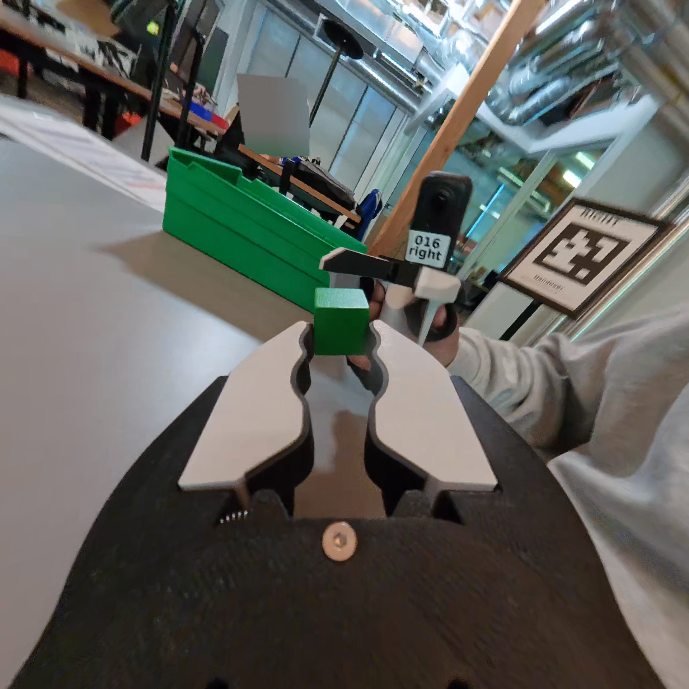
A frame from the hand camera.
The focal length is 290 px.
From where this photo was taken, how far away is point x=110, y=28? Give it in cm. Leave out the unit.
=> 183.4
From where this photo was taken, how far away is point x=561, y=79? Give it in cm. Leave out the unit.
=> 268.8
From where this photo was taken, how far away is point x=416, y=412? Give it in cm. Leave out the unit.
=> 8.0
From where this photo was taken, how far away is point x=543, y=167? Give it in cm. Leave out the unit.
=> 333.7
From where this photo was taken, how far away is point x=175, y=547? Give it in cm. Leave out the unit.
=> 5.3
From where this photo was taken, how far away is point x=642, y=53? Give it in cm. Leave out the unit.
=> 185.5
